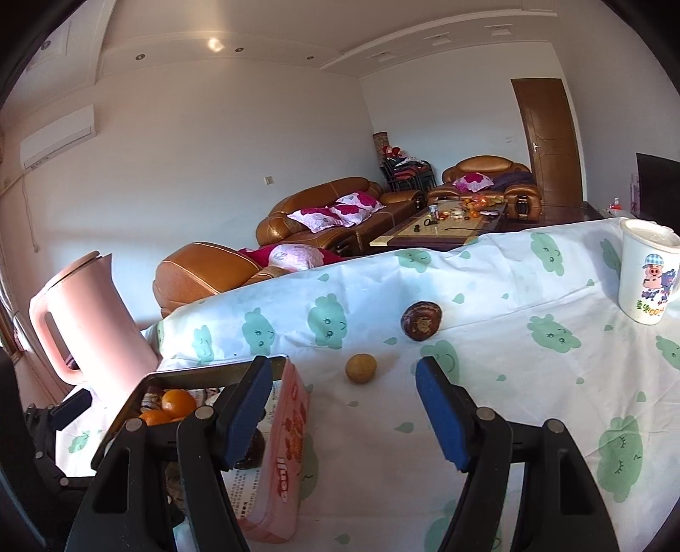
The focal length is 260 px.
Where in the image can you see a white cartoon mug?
(647, 272)

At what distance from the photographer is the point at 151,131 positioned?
1.556m

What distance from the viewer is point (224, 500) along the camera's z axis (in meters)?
0.041

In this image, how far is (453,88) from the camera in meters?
2.895

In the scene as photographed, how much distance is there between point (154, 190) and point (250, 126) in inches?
50.97

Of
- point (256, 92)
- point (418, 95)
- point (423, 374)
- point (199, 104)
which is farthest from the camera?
point (418, 95)

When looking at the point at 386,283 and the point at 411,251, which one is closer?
the point at 386,283

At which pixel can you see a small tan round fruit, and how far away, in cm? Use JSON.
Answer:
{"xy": [360, 369], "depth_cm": 21.8}

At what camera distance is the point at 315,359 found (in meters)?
0.267

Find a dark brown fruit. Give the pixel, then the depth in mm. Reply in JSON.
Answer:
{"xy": [422, 319], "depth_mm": 245}

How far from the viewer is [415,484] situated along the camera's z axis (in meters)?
0.126

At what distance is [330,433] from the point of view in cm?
18.1

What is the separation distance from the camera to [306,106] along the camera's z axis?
288.6 centimetres

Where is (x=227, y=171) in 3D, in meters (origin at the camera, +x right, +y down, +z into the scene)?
(-1.169, -1.215, 2.248)

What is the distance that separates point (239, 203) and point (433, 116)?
3.304 metres

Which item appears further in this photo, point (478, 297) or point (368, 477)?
point (478, 297)

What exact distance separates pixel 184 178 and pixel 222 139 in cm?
60.4

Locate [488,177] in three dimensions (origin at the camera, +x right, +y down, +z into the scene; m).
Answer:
(1.975, -1.564, 2.906)

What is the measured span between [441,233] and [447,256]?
1368 millimetres

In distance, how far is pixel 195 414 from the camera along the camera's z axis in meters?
0.068
